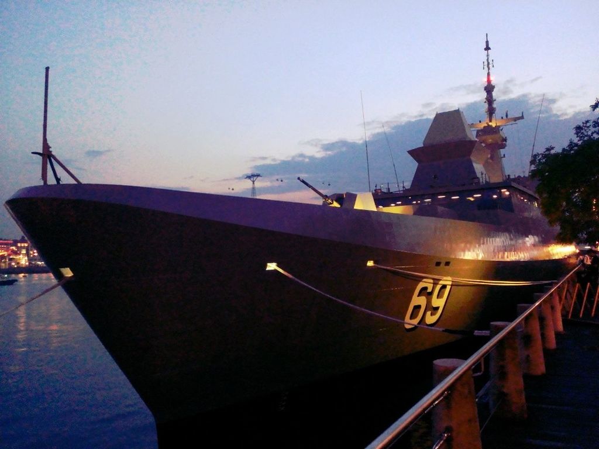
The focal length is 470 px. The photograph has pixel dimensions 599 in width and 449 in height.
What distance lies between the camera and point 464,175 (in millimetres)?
16391

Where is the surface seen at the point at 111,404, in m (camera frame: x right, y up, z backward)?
(-4.99, -4.79, -12.41)

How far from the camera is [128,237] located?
5.78 meters

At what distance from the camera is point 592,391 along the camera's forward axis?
5359 mm

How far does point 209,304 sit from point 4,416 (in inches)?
369

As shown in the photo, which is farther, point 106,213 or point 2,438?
point 2,438

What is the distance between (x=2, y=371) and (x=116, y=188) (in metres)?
16.3

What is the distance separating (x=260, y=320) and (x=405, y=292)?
10.3ft

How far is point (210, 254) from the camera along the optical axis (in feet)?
20.4

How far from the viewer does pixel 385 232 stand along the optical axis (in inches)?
328

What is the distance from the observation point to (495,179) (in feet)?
77.5

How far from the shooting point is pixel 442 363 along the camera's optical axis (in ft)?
10.3

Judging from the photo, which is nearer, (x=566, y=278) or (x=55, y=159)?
(x=55, y=159)

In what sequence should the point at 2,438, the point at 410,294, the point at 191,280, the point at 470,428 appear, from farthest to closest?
the point at 2,438 > the point at 410,294 > the point at 191,280 > the point at 470,428

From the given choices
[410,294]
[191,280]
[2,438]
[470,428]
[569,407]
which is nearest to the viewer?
[470,428]

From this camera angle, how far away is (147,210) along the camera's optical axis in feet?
18.7

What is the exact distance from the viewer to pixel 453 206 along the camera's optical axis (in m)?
14.6

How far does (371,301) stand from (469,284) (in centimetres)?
353

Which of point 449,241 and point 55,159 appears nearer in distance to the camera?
point 55,159

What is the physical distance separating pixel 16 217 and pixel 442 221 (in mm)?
7654

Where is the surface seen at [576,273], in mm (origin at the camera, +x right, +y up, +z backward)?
(9031, -1593, -15234)

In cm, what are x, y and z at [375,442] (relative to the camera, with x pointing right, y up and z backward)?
(27, -79, -169)

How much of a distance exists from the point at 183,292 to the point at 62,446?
6.04 metres
